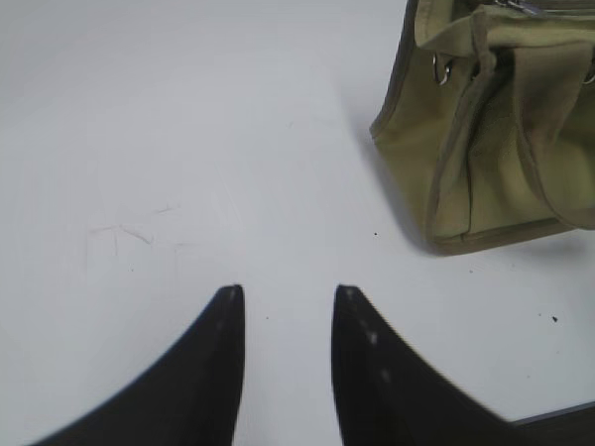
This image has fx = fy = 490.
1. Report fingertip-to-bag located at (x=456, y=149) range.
The gap is 0.272 meters.
